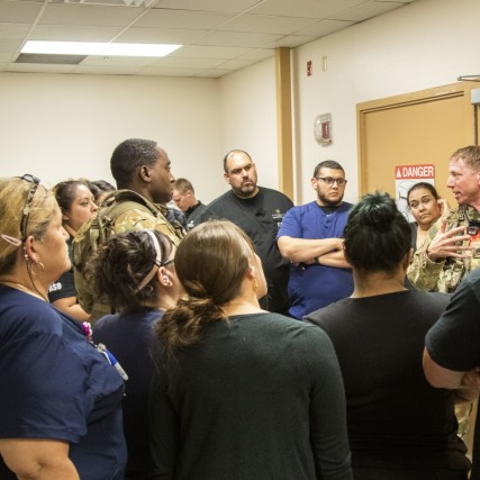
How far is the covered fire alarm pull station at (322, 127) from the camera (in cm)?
572.1
